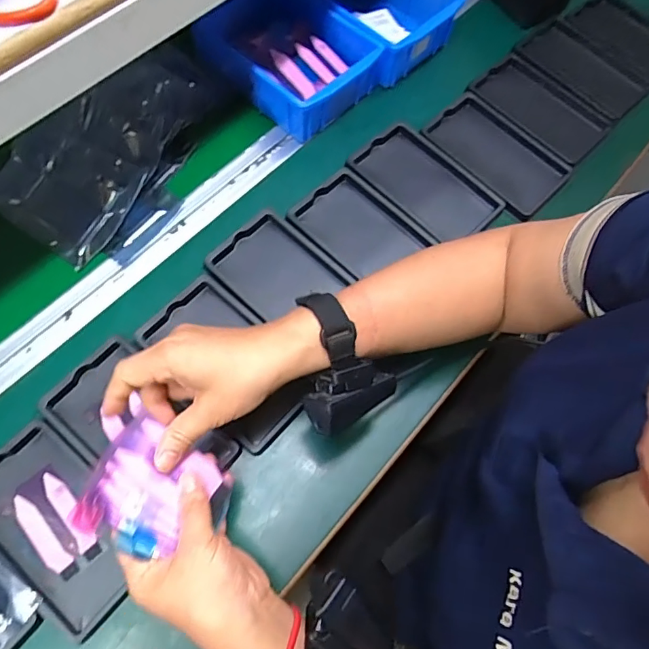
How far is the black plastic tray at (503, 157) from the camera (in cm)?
57.4
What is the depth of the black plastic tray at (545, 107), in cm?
60.6
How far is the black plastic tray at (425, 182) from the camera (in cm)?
54.9
